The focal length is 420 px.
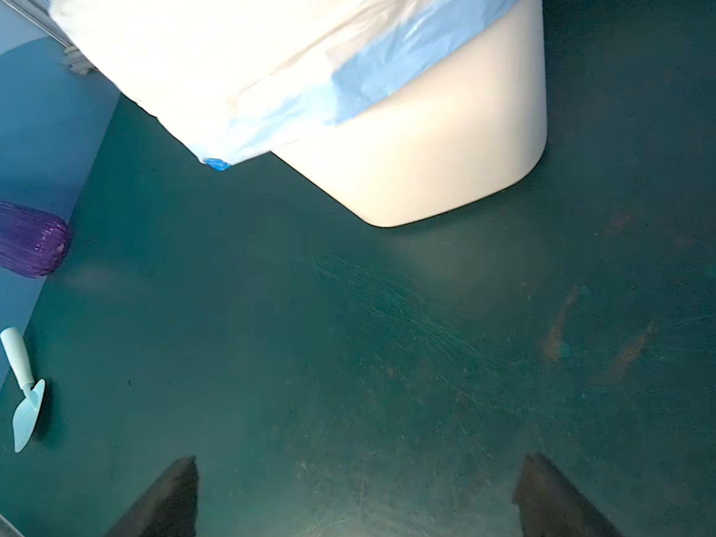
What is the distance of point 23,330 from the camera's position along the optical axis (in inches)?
27.40

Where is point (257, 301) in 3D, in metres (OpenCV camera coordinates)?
(-0.114, 0.033, 0.475)

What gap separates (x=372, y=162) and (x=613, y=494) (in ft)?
0.857

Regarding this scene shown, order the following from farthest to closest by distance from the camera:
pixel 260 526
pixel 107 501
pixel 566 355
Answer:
pixel 107 501 → pixel 260 526 → pixel 566 355

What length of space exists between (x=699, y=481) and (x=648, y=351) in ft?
0.248

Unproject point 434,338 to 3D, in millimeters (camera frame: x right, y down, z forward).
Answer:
(67, 56, 369)

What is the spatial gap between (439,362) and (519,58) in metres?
0.226

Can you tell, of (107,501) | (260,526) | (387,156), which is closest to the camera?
(387,156)

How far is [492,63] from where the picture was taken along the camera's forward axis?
230mm

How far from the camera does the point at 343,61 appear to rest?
178 millimetres

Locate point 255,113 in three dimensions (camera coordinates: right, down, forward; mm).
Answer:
(-49, -70, 194)

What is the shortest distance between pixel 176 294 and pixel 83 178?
0.400m

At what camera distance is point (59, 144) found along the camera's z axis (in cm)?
72.3

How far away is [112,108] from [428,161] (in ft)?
2.485

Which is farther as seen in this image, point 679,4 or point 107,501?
point 107,501

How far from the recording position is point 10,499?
57.6cm

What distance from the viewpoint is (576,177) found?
353 mm

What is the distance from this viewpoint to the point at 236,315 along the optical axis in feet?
1.583

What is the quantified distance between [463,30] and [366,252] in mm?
257

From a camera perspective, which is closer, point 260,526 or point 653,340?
point 653,340

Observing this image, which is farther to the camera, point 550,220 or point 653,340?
point 550,220

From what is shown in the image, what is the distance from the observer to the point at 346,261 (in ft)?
1.424

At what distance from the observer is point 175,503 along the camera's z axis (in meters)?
0.087
